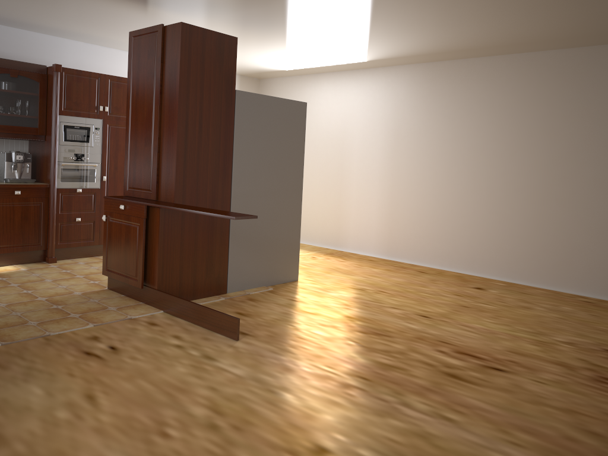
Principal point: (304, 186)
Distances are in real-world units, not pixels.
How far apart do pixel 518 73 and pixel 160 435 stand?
5017 mm

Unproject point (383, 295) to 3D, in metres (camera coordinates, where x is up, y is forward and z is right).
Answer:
(-1.00, 4.76, 0.72)

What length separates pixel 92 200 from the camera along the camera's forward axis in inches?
227

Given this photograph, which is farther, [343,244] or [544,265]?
[343,244]

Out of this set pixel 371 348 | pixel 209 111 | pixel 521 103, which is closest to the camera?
pixel 371 348

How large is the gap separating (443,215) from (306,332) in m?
3.11

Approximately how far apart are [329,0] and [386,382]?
284 cm

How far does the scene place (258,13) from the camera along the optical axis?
4582mm

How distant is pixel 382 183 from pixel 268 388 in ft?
14.3

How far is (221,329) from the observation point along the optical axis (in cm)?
348

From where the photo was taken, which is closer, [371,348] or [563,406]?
[563,406]

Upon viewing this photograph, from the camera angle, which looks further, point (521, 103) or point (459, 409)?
point (521, 103)

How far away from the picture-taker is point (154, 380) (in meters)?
2.73

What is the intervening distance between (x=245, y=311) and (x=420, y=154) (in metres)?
3.29

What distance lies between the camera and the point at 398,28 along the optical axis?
484 cm

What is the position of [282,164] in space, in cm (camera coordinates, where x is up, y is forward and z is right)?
(20, 494, -20)

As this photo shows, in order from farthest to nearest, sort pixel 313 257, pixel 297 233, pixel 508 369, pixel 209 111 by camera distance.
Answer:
pixel 313 257
pixel 297 233
pixel 209 111
pixel 508 369

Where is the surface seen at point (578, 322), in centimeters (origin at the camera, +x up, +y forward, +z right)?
(-109, 420, 220)

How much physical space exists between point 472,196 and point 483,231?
0.40 m

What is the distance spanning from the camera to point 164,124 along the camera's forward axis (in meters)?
4.16

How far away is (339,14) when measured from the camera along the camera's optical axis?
177 inches

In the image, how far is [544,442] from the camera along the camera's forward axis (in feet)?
7.54

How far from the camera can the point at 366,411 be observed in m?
2.50
